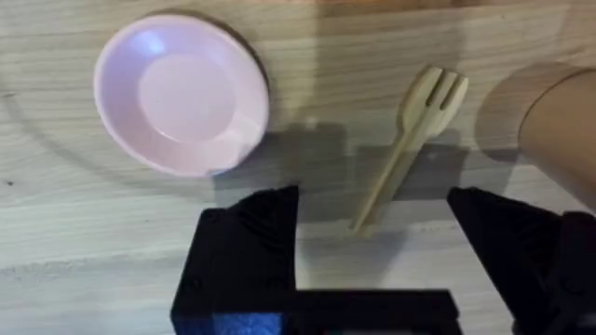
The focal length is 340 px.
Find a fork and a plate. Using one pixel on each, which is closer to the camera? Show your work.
Fork: at (410, 140), depth ~ 19.1 cm
Plate: at (182, 93), depth ~ 16.3 cm
Depths: 16.3 < 19.1
Closer to the camera: plate
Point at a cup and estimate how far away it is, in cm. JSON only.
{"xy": [563, 116], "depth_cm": 16.8}
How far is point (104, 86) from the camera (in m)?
0.15
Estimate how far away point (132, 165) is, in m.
0.19
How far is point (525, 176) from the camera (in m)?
0.21
